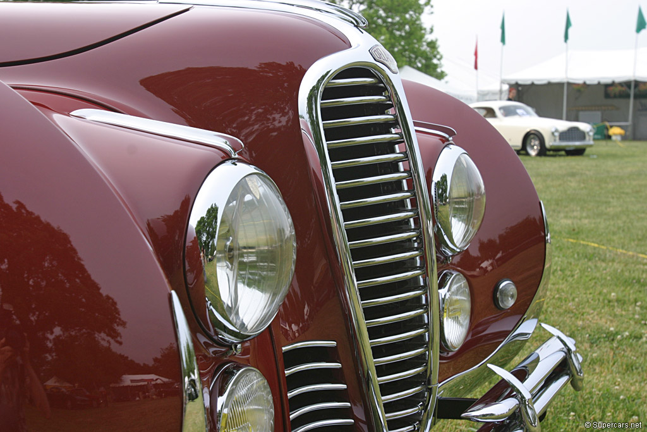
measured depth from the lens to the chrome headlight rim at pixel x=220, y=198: 1.30 m
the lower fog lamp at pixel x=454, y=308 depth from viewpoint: 1.78 m
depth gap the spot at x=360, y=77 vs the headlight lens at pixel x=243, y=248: 0.31 m
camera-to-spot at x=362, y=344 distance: 1.57 m
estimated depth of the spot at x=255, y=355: 1.43 m
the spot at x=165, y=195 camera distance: 1.31 m
